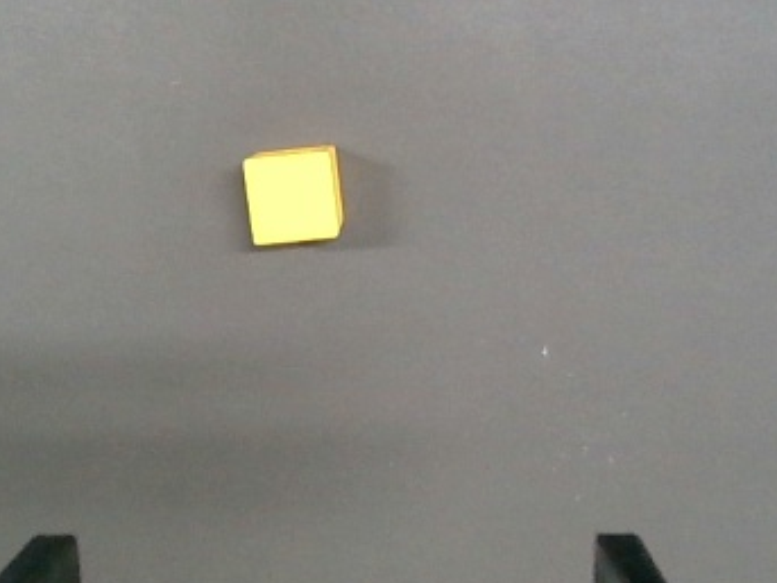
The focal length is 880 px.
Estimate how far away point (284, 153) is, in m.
0.513
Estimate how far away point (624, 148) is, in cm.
54.2
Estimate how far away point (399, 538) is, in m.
0.587
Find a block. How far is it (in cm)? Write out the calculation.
Position in the image: (293, 184)
Edges: (248, 200), (338, 190)
Apparent span = sqrt((338 - 248)^2 + (200 - 190)^2) = 91 px
Physical span ≈ 5.2 cm
Distance from the camera = focal length * physical span / apparent span = 880 * 5.2 / 91 = 50.3 cm
